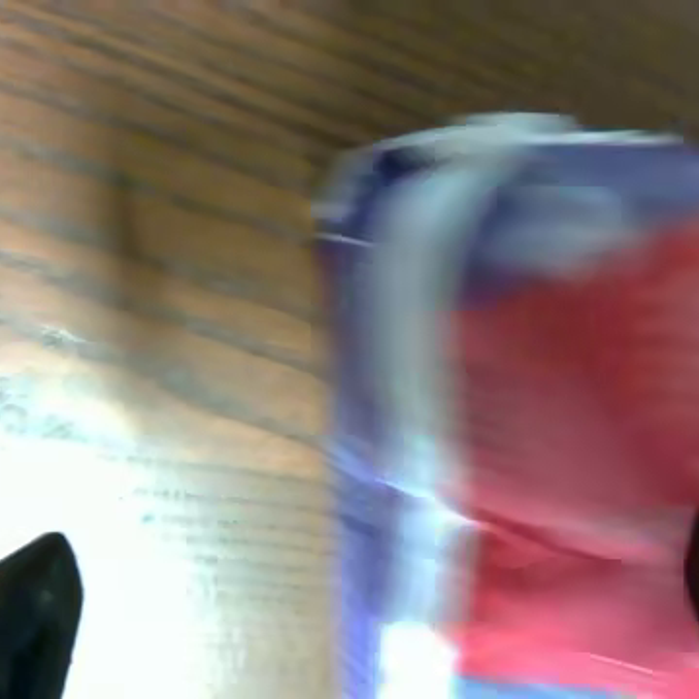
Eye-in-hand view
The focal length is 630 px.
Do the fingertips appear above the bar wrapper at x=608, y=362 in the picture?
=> nope
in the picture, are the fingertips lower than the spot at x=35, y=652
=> nope
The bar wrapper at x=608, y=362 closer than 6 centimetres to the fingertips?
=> nope
